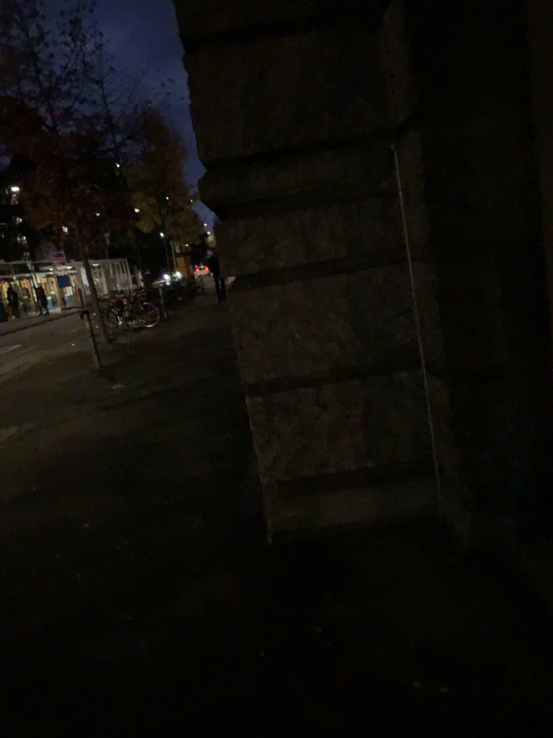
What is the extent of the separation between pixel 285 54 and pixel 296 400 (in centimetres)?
153

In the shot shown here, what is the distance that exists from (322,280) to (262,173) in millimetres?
541

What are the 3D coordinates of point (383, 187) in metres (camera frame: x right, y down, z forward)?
(0.48, -0.77, 2.73)

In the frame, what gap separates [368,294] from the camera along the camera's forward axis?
2.83 m

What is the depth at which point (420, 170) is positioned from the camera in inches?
92.3

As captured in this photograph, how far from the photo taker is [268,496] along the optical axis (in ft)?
9.94

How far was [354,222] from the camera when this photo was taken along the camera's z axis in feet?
9.06

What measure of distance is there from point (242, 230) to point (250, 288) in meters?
0.26

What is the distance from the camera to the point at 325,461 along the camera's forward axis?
2979 mm

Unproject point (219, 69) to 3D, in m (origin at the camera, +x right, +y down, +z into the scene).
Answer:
(-0.24, -1.25, 2.65)

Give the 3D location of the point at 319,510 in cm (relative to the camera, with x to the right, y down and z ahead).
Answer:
(22, 73, 303)

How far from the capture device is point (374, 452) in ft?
9.77

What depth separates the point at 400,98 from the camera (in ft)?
8.68

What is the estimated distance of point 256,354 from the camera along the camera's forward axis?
2854 millimetres

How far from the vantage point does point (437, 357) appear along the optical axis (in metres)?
2.58
